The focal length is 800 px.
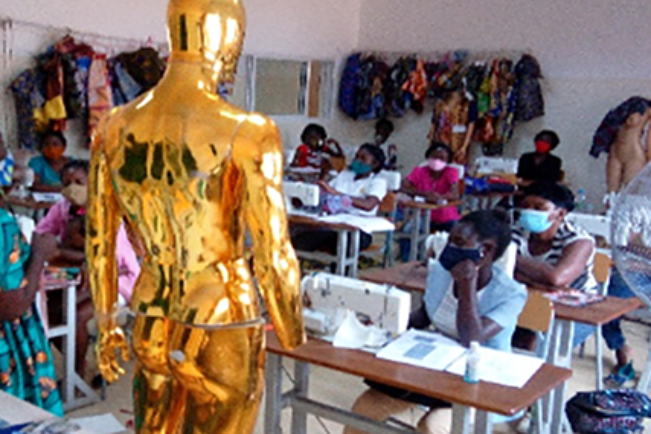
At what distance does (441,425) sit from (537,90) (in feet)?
22.1

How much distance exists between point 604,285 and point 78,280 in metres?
2.59

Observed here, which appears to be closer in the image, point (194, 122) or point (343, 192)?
point (194, 122)

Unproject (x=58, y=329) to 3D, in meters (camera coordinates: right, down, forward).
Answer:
(-1.24, 0.53, 3.64)

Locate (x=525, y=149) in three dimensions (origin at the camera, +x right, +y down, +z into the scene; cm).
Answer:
(219, -74, 928)

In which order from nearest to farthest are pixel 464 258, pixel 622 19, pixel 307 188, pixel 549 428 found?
1. pixel 464 258
2. pixel 549 428
3. pixel 307 188
4. pixel 622 19

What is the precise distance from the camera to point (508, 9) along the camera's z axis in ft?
29.9

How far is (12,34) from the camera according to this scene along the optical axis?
6.17 m

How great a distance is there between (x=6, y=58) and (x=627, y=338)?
5.00m

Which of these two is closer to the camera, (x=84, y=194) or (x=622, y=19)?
(x=84, y=194)

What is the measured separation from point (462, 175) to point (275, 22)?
2.73 metres

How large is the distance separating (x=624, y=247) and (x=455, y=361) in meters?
0.65

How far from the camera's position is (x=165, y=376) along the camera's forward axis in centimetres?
193

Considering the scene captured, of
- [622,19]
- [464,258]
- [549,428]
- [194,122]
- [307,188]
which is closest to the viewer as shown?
[194,122]

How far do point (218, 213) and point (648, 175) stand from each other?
1499 mm

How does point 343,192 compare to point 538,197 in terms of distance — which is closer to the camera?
point 538,197

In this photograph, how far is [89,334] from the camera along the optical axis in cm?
413

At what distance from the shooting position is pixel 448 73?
925 centimetres

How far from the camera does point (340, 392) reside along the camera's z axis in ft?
13.7

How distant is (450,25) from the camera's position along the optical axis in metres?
9.51

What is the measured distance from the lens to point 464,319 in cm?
283

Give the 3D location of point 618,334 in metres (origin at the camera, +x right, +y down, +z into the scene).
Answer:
(1.68, 0.68, 4.90)

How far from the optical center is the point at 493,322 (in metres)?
2.88
